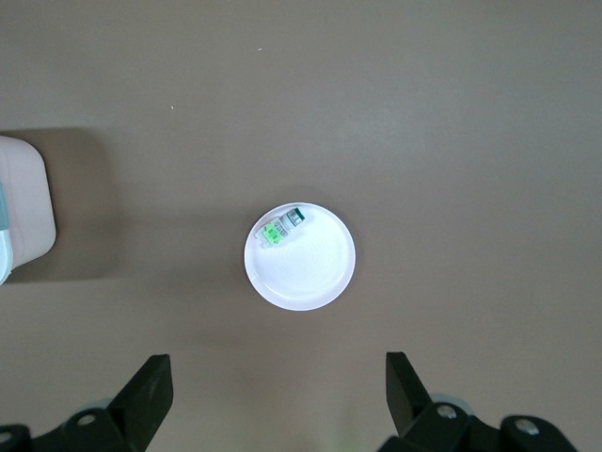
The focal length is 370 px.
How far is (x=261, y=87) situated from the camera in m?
0.577

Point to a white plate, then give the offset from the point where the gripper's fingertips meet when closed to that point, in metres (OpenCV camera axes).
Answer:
[301,268], offset (0.008, 0.011, 0.460)

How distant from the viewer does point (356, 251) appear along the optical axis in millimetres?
620

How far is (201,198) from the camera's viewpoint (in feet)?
1.998

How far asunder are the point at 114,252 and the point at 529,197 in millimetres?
710

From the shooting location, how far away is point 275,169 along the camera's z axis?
0.599 m

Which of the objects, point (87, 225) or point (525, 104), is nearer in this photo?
point (525, 104)

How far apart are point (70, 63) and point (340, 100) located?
434mm

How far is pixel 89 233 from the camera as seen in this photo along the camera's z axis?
62.2 centimetres

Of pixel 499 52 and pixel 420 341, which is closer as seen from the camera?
pixel 499 52

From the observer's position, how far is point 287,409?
674mm

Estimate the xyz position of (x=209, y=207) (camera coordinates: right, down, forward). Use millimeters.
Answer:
(-157, -33, 611)

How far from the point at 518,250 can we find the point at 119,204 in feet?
2.238

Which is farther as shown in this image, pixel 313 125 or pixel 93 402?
pixel 93 402

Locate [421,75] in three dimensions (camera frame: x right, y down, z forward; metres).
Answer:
(0.187, -0.239, 0.570)

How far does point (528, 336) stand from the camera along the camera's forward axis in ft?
2.107

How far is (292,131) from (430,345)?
0.444 meters

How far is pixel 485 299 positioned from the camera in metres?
0.632
